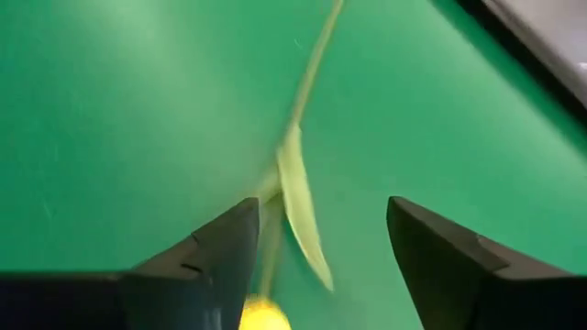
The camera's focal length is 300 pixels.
(1) How much approach distance remains between the fingertips and the stem at (316, 239)? Measure in cm. Number only.
Solution: 7.4
(2) Is the gripper pointing at the stem at (316, 239) tightly enough, meaning within 3 centimetres? Yes or no?
Solution: No
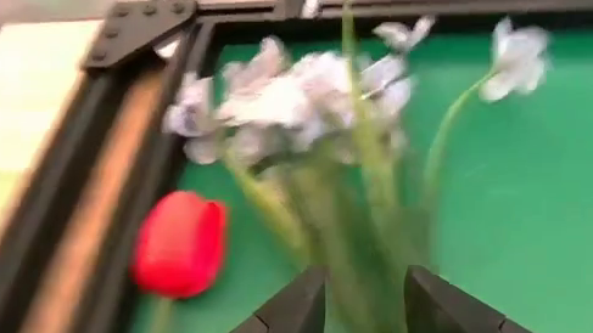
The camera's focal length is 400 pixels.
(3) How much approach distance remains between the fingertips and the red tulip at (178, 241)? Measure in cm. Number only.
Solution: 5.8
(4) Is the gripper pointing at the white spray tightly enough, meaning within 3 centimetres? Yes or no?
Solution: No
